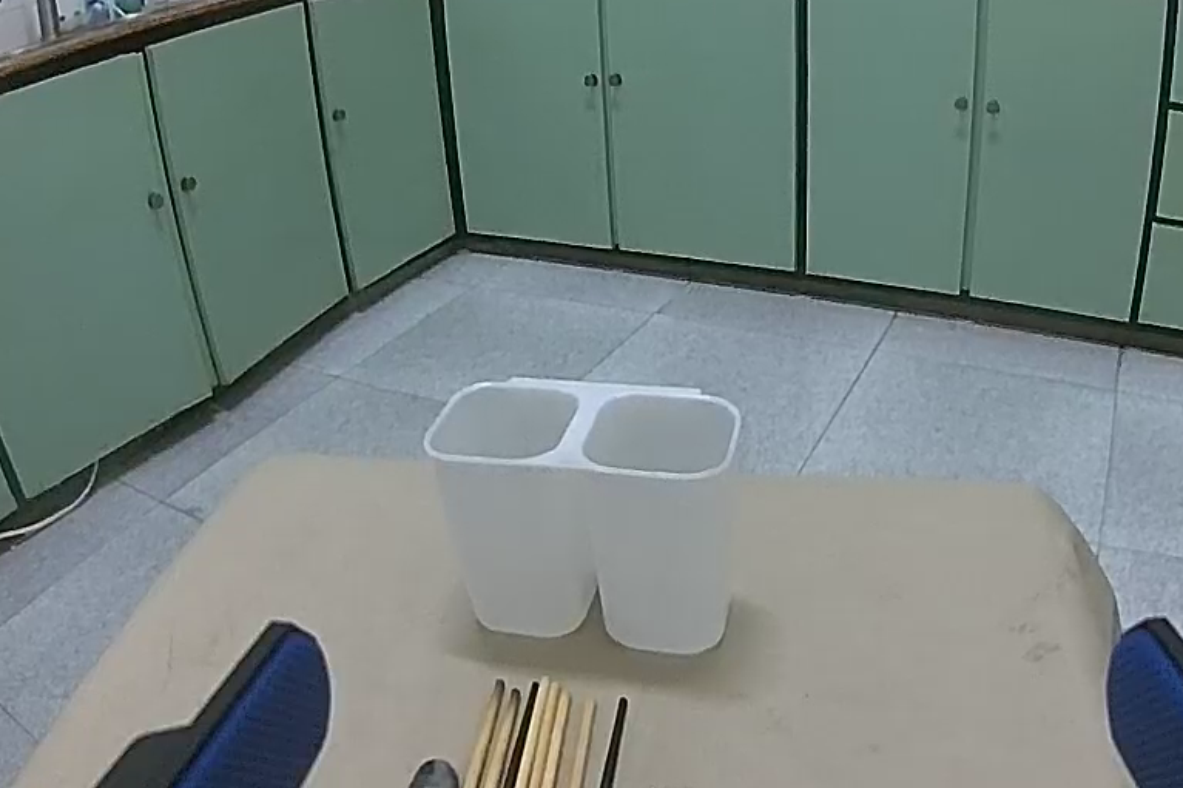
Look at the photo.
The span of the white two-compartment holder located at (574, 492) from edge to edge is 14 centimeters.
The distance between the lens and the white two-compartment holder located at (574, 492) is 45 centimeters.
